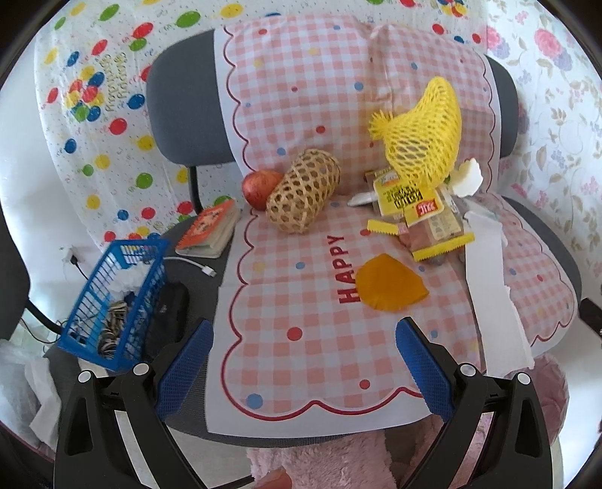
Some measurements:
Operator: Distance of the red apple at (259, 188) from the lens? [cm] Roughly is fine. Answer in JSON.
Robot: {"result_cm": 36}
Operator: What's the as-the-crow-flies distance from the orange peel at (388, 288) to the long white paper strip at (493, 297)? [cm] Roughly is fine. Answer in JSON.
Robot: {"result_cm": 15}
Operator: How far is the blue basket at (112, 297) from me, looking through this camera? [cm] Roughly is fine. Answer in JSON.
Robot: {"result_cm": 22}
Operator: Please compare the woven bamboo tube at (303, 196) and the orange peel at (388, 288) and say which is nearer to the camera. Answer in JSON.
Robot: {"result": "orange peel"}
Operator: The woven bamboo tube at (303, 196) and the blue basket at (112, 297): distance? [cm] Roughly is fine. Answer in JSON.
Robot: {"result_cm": 29}
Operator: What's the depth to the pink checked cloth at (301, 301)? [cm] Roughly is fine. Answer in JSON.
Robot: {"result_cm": 25}
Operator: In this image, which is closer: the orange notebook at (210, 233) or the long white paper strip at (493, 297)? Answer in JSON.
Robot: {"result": "long white paper strip"}
